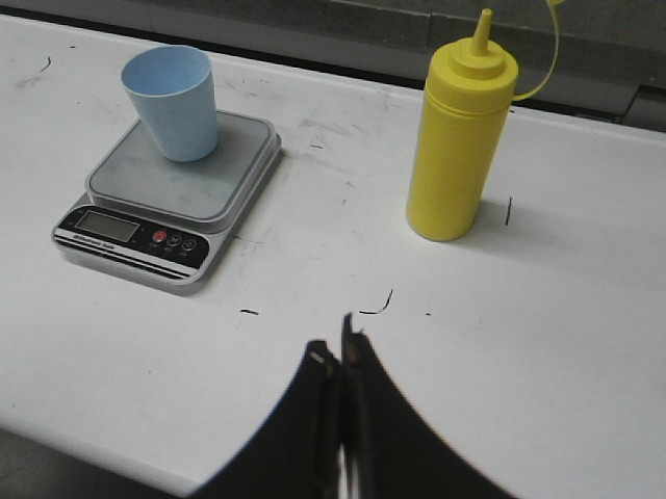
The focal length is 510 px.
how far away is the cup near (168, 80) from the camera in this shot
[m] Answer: The depth is 0.463 meters.
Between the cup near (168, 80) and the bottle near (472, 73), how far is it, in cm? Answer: Around 27.0 centimeters, point to point.
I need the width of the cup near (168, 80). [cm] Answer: Maybe 6.8 centimeters.
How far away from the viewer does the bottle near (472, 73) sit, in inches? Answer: Depth: 13.6 inches.
